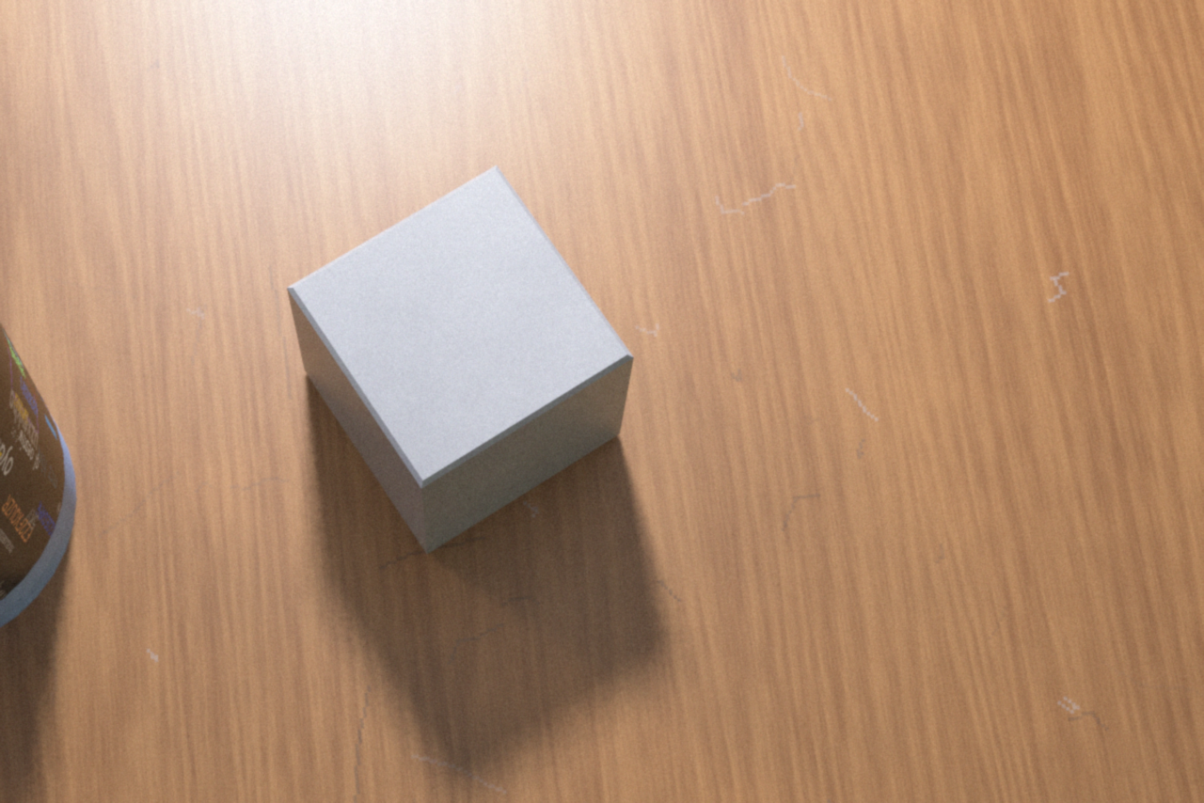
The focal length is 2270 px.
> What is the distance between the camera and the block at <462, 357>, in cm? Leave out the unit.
45.3
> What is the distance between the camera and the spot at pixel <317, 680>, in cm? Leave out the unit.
48.2
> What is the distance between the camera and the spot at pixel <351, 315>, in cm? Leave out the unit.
45.5
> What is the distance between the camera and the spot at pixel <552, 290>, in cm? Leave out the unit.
45.9
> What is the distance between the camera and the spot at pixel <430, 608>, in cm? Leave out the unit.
48.8
